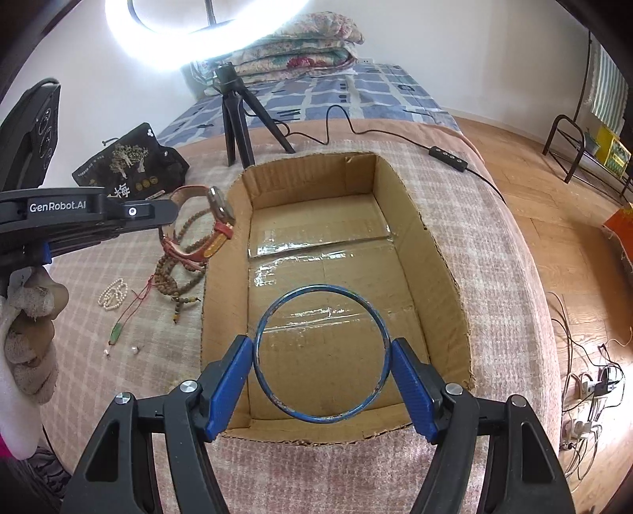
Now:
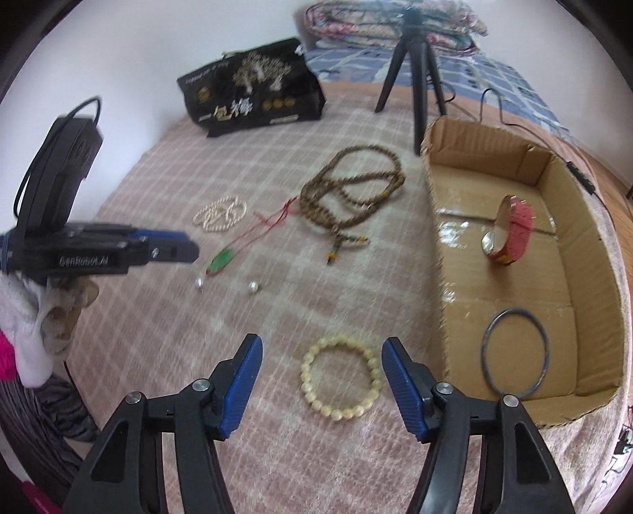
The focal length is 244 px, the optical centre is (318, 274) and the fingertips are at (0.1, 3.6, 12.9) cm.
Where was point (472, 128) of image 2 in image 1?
[280, 165]
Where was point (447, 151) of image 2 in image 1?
[266, 194]
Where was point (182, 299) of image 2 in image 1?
[100, 365]
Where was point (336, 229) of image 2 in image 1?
[176, 296]
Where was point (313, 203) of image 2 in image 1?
[164, 275]
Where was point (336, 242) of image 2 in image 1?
[176, 307]
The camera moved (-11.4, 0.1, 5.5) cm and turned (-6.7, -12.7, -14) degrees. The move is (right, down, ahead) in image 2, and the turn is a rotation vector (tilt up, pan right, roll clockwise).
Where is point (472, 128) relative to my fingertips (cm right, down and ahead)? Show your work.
In image 1: (280, 165)
Lens distortion: too large to triangulate
Estimated depth ~ 18.1 cm
Right of the camera ~ 15.9 cm
Down from the camera ~ -15.2 cm
From the fingertips = (right, down, depth) - fingertips = (15.9, -15.2, 18.1) - (0.1, 3.6, 12.9) = (15.8, -18.8, 5.2) cm
If I closed now, would that point be between the fingertips? no
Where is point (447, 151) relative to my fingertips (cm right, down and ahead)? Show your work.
In image 1: (266, 194)
Lens distortion: too large to triangulate
Estimated depth ~ 21.5 cm
Right of the camera ~ 14.1 cm
Down from the camera ~ -13.5 cm
From the fingertips = (right, down, depth) - fingertips = (14.1, -13.5, 21.5) - (0.1, 3.6, 12.9) = (14.0, -17.1, 8.6) cm
If I closed now, would that point be between the fingertips? no
